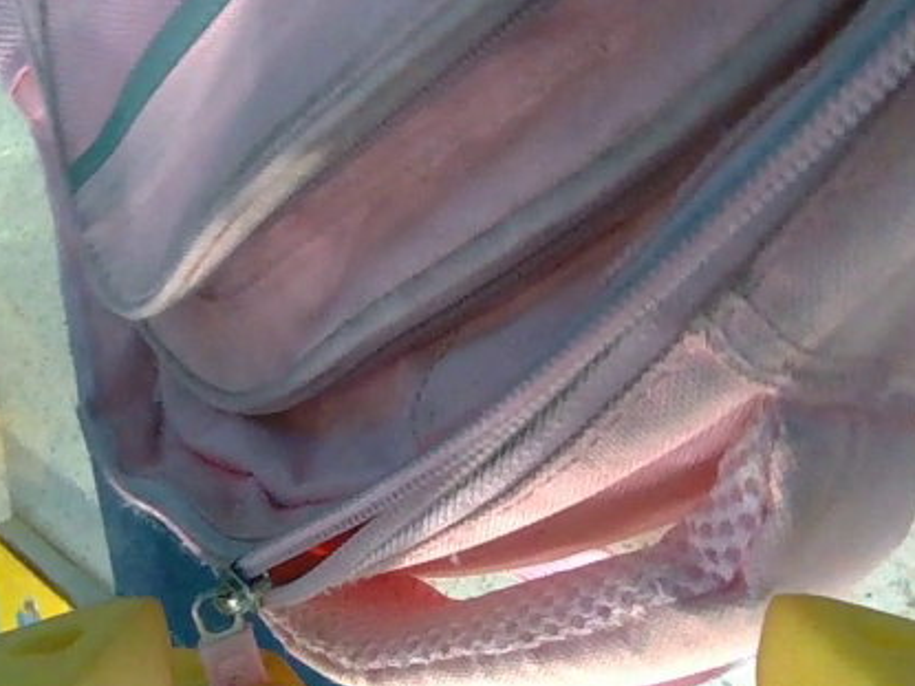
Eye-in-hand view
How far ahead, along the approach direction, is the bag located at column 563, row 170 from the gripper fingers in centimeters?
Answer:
7.5
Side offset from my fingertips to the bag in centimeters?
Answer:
right: 1.7
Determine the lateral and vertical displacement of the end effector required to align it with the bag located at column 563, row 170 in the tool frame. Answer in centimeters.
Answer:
right: 1.7, up: 3.0
